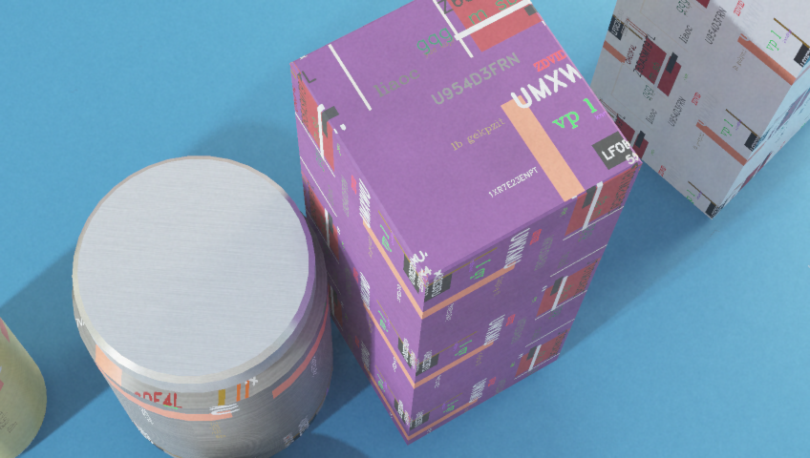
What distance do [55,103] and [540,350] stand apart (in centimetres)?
23.0

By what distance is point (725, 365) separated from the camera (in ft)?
1.95

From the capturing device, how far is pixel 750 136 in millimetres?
544

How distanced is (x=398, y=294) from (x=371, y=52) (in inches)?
2.83

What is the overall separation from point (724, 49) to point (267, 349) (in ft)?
0.62

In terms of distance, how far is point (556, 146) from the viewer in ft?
1.34

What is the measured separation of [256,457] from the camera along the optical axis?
22.16 inches

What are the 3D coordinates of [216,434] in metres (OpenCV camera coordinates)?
(-0.065, 0.071, 0.516)

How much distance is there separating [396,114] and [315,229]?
0.390ft

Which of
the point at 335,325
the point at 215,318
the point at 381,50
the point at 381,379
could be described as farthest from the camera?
the point at 335,325

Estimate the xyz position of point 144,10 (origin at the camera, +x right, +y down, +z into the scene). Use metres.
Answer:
(-0.112, -0.094, 0.644)

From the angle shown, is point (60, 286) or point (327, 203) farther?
point (60, 286)

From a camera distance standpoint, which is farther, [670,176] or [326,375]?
[670,176]

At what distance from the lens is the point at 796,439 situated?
0.58 m

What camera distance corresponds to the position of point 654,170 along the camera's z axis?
622 mm

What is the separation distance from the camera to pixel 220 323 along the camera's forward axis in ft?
1.54

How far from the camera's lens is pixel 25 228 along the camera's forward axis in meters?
0.61
